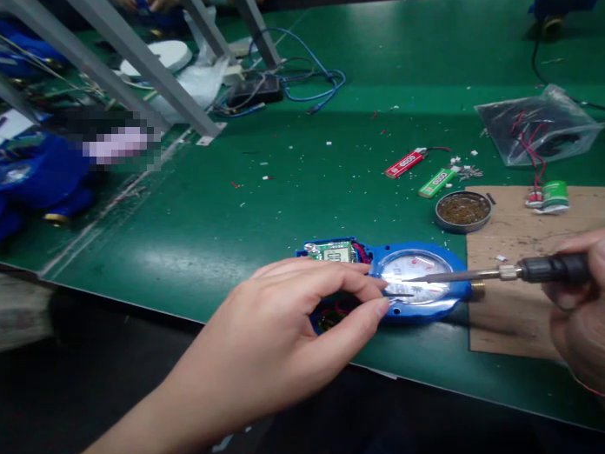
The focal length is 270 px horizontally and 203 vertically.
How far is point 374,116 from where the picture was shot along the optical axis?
0.522 m

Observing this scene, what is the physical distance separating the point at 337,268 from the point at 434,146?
0.396m

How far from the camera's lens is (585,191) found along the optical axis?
29.6 centimetres

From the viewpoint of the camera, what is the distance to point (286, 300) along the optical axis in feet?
0.437

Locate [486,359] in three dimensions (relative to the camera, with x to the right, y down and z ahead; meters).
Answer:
(0.181, 0.174, 0.221)

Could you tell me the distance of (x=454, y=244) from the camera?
1.013 ft

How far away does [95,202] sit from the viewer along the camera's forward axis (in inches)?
24.03

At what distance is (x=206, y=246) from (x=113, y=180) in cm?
33.7

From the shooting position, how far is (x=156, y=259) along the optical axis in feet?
1.505

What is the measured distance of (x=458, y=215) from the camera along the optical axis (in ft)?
1.022

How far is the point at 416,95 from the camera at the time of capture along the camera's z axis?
530 millimetres

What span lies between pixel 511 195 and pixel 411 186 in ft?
0.451

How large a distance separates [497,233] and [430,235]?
0.081 meters

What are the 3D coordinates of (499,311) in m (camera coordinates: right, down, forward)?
(0.208, 0.119, 0.241)

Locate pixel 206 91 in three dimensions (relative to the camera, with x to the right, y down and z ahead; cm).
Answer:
(-20.9, -41.3, 73.2)

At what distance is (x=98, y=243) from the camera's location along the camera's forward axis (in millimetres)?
530
